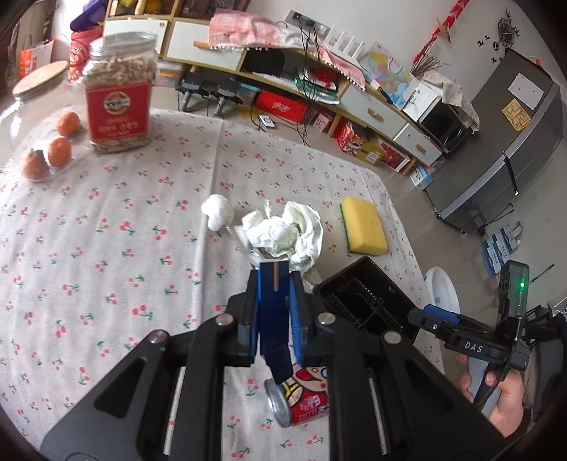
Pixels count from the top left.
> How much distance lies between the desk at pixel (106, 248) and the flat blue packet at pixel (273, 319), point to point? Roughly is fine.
About 17 centimetres, straight-line.
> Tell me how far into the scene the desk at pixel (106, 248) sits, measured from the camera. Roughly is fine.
Roughly 16 centimetres.
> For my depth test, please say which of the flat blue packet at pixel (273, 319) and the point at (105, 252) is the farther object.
Probably the point at (105, 252).
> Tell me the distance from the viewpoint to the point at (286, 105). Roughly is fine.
That's 106 centimetres.
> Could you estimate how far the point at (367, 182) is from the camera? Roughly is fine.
43 centimetres from the camera.
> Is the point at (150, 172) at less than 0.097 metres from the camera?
nope
